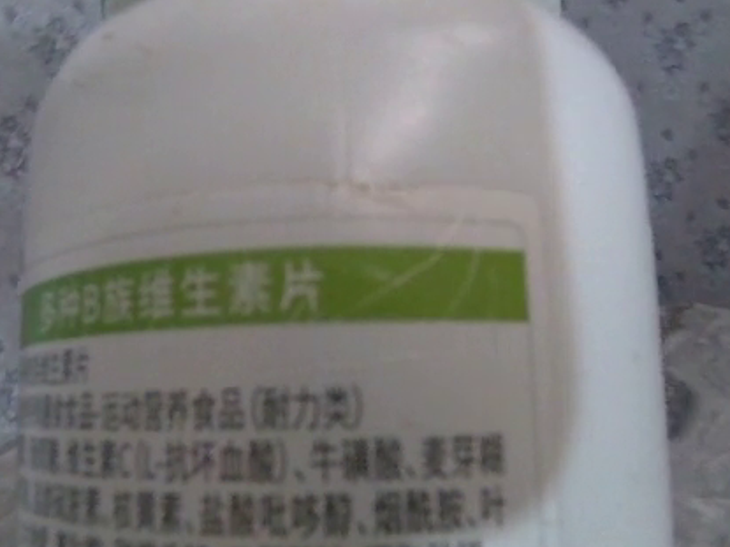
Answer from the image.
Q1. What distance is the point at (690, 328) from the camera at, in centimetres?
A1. 62.6cm

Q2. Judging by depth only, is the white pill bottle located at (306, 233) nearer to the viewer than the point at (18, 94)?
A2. yep

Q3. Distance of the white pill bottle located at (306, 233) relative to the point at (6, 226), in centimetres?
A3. 56.9cm

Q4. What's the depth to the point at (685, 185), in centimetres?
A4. 70.6cm

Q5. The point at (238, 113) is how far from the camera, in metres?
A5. 0.046m

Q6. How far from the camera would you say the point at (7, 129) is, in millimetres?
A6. 529mm

